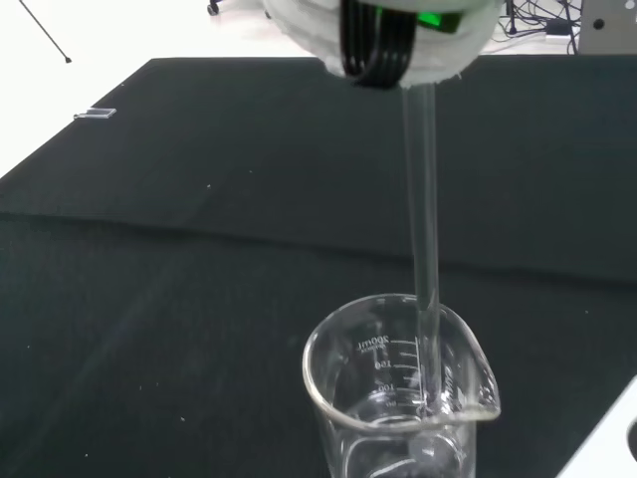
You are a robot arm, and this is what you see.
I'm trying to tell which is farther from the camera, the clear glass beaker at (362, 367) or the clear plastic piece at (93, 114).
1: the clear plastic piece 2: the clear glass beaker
1

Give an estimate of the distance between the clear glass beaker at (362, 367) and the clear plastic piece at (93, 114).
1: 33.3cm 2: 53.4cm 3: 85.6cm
2

